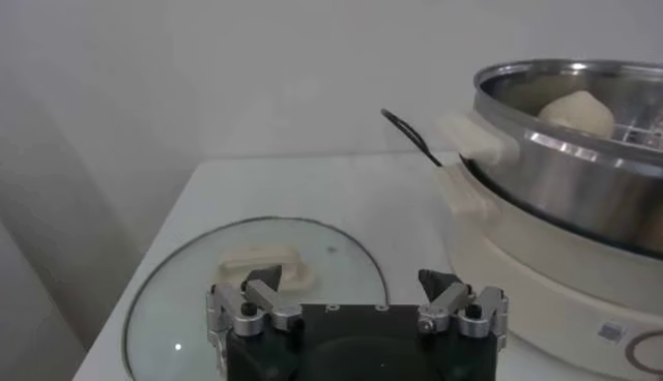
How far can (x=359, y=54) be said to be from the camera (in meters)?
0.583

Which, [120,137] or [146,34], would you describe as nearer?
[146,34]

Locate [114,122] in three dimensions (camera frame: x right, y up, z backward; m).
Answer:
(-0.394, 0.125, -0.608)

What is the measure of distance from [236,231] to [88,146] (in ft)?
1.250

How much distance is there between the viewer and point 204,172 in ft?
2.041

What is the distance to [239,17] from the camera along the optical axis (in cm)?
53.6

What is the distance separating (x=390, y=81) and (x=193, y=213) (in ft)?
1.319

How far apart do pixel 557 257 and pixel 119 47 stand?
2.176 ft

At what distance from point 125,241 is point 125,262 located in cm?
6.1

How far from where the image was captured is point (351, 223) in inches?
19.94

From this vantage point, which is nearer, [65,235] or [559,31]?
[559,31]

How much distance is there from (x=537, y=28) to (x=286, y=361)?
2.209ft

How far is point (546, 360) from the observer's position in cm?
32.7

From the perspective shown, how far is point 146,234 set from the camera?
0.737 meters

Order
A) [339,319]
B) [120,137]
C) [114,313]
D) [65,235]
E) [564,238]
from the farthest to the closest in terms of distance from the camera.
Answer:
[65,235], [120,137], [114,313], [564,238], [339,319]

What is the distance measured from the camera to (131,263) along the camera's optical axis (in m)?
0.775

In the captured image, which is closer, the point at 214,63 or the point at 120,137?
the point at 214,63

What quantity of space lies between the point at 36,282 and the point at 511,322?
29.70 inches

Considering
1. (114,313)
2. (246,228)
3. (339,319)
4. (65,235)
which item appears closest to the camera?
(339,319)

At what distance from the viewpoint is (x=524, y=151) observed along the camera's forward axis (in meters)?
0.276

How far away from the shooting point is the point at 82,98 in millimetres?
583

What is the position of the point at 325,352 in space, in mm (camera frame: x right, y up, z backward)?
(-3, -62, -132)

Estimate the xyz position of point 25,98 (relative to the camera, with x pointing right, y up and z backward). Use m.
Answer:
(-0.524, 0.158, -0.574)
